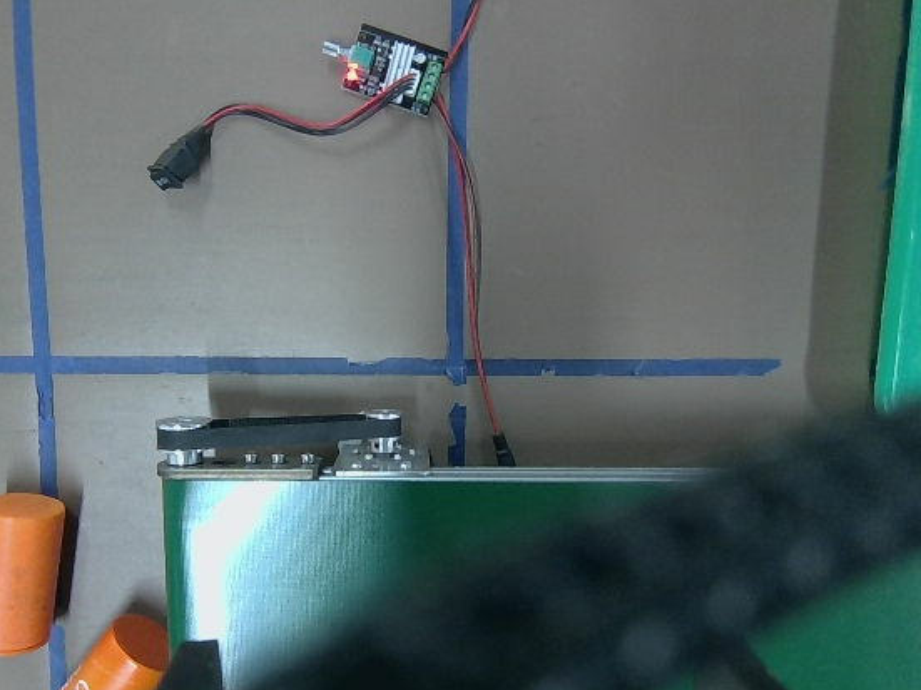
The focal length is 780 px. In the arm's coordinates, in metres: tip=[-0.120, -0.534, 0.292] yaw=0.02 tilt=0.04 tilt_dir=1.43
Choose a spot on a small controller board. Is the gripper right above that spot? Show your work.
Small controller board: at (380, 59)
Going straight down, the gripper lands at: (413, 434)
Gap right in the image: about -0.015 m
Gap up in the image: about 0.209 m
Image right, in the arm's axes = (cos(yaw), sin(yaw)) = (cos(0.02), sin(0.02)) = (1.000, 0.020)
Image up, in the arm's axes = (-sin(yaw), cos(yaw)) = (-0.020, 1.000)
Move = gap right * image right + gap up * image up = -0.015 * (1.000, 0.020) + 0.209 * (-0.020, 1.000) = (-0.019, 0.209) m
Target = tip + move = (-0.120, -0.534) + (-0.019, 0.209) = (-0.139, -0.325) m
Distance to move = sqrt((-0.019)^2 + 0.209^2) = 0.210 m
Lined up (within 0.02 m)? 0.210 >= 0.02, so no
